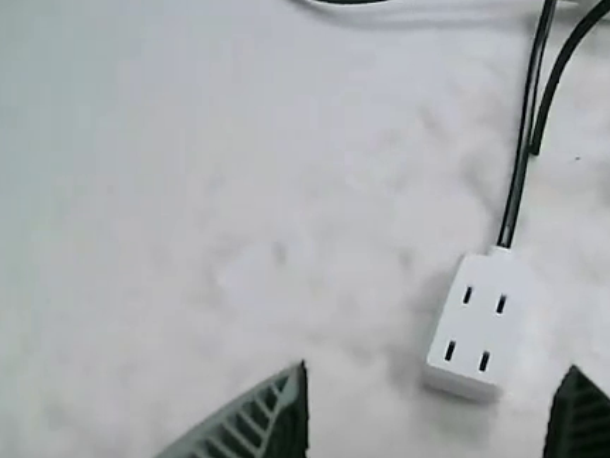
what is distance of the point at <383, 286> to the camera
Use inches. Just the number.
8.9
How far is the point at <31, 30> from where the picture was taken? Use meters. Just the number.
0.312
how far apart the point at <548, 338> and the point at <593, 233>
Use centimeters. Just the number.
4.1
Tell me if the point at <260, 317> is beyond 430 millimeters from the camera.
No.
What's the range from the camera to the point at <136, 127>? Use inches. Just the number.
11.0
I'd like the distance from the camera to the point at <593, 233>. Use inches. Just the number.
8.6
